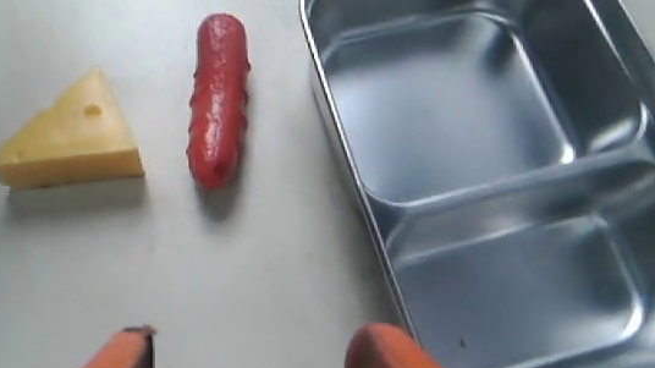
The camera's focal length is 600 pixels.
The estimated width of the sausage is 30 mm.
The true length of the sausage, not its pixel size, is 97 mm.
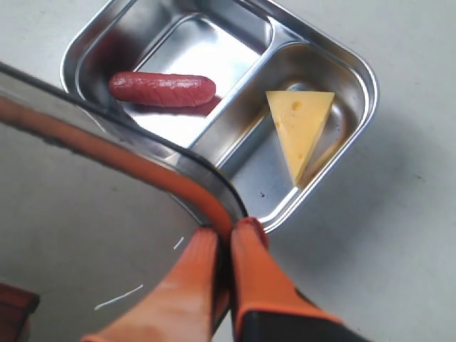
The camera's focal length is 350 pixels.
The estimated width of the red sausage is 30 mm.
The true length of the red sausage, not its pixel size, is 93 mm.
